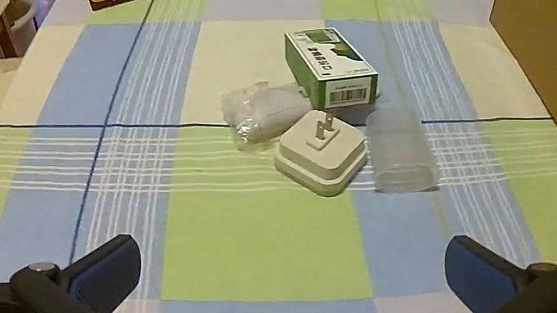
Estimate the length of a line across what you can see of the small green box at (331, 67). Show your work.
Physical span: about 7.1 cm
Endpoints: (293, 73), (367, 63)
Span in pixels = sqrt((367 - 293)^2 + (73 - 63)^2) = 75 px
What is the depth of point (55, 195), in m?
0.349
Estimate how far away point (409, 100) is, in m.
0.453
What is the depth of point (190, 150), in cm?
39.4
